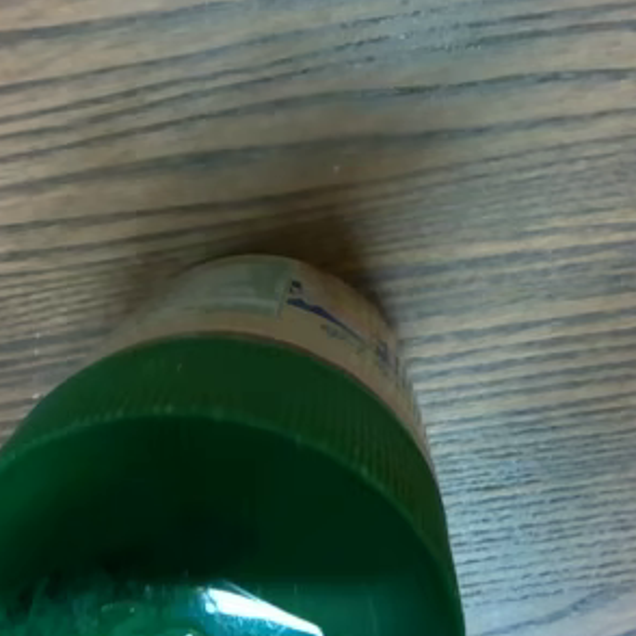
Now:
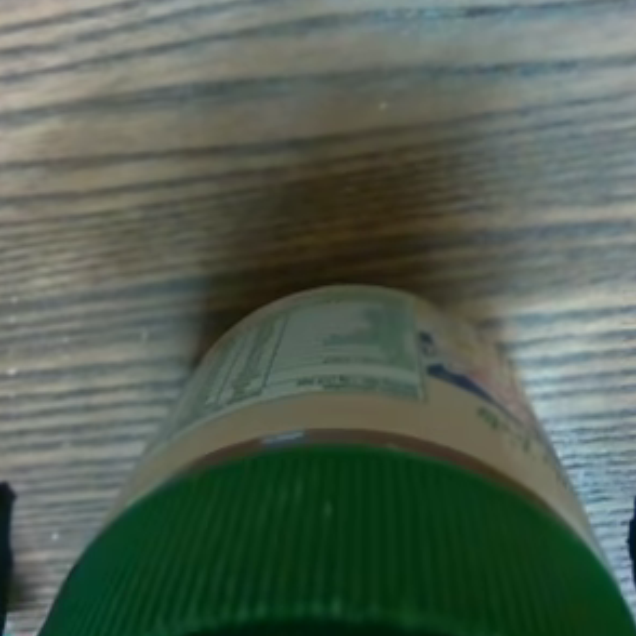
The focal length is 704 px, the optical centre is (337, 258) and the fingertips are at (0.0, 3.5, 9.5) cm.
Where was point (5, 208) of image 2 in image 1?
[29, 259]
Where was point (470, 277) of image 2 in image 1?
[413, 302]
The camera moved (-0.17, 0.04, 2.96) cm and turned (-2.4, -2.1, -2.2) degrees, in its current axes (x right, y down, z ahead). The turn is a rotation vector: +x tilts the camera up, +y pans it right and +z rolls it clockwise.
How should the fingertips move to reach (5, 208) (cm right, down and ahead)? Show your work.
Match in image 1: (29, 259)
Lens distortion: small
Corrected for the turn = (29, 259) rotated by (2.4, 2.1, 2.2) degrees = (60, 219)
Disparity in x = 60 - 5 = 55 px
Pixels from centre = 60 - 337 = -277 px
Depth = (focal length * move right - pixels from centre * move ahead) / disparity = (704 * (-0.17) - (-277) * 2.96) / 55 = (-119.68 - (-819.92)) / 55 = 700.24 / 55 = 12.7 cm
Right of the camera = (x - centre x) * depth / focal length = (5 - 337) * 12.7 / 704 = -6.0 cm
Down from the camera = (y - centre y) * depth / focal length = (208 - 258) * 12.7 / 704 = -0.9 cm
From the fingertips = (right, down, depth) - fingertips = (-6.0, -0.9, 12.7) - (0.0, 3.5, 9.5) = (-6.0, -4.4, 3.2) cm
Between the fingers? no
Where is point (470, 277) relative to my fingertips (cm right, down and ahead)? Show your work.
Match in image 1: (413, 302)
Lens distortion: small
Corrected for the turn = (413, 302) rotated by (2.4, 2.1, 2.2) degrees = (438, 276)
Disparity in x = 438 - 470 = -32 px
Pixels from centre = 438 - 337 = 101 px
Depth = (focal length * move right - pixels from centre * move ahead) / disparity = (704 * (-0.17) - 101 * 2.96) / (-32) = (-119.68 - 298.96) / (-32) = -418.64 / (-32) = 13.1 cm
Right of the camera = (x - centre x) * depth / focal length = (470 - 337) * 13.1 / 704 = 2.5 cm
Down from the camera = (y - centre y) * depth / focal length = (277 - 258) * 13.1 / 704 = 0.4 cm
From the fingertips = (right, down, depth) - fingertips = (2.5, 0.4, 13.1) - (0.0, 3.5, 9.5) = (2.5, -3.1, 3.6) cm
Between the fingers? no
